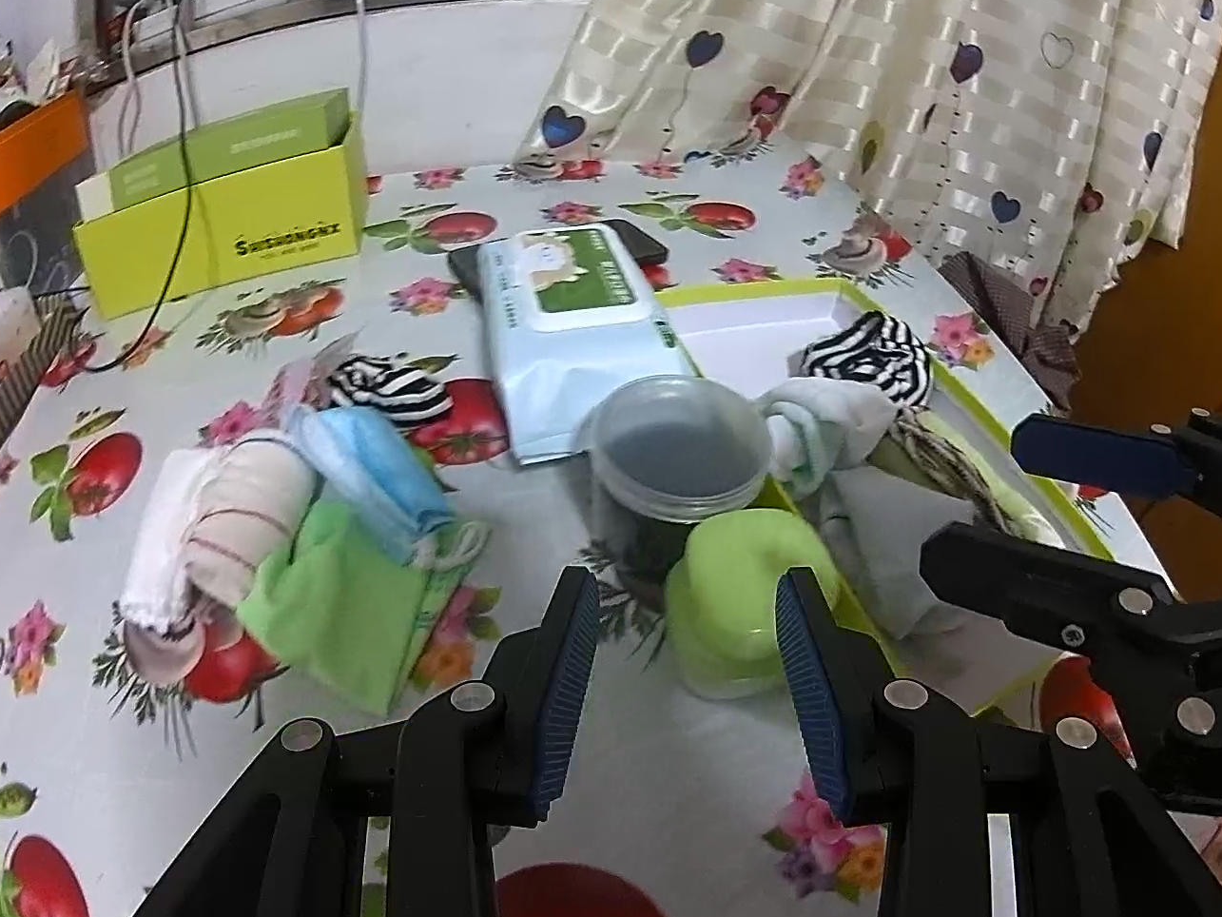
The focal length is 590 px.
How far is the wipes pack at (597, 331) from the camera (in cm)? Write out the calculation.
Physical span ≈ 8.5 cm
Opposite edges: (491, 356), (666, 316)
Span in the image = sqrt((666 - 491)^2 + (356 - 316)^2) = 180 px
Distance = focal length * physical span / span in the image = 590 * 8.5 / 180 = 27.9 cm
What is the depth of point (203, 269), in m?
0.34
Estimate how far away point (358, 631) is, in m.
0.19
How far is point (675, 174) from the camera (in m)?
0.61
